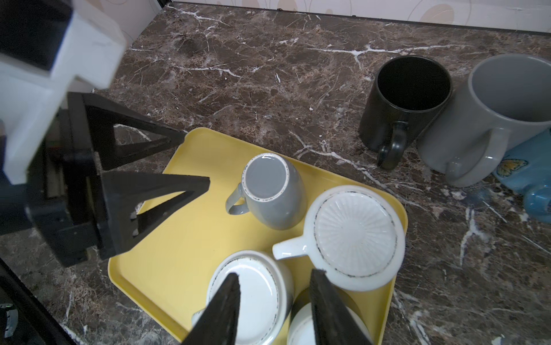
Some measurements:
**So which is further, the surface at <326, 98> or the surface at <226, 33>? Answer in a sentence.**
The surface at <226, 33> is more distant.

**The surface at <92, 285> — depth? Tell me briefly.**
Approximately 0.305 metres.

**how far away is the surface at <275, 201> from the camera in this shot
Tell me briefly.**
Maybe 0.194 metres.

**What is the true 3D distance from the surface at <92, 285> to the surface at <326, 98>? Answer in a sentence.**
That's roughly 0.486 metres.

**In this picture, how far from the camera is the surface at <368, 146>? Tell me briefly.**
Roughly 0.298 metres.

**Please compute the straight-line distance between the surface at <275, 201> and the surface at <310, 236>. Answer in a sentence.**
I'd say 0.046 metres.

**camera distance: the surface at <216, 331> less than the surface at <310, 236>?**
Yes.

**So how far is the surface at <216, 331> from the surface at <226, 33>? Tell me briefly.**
approx 0.573 metres

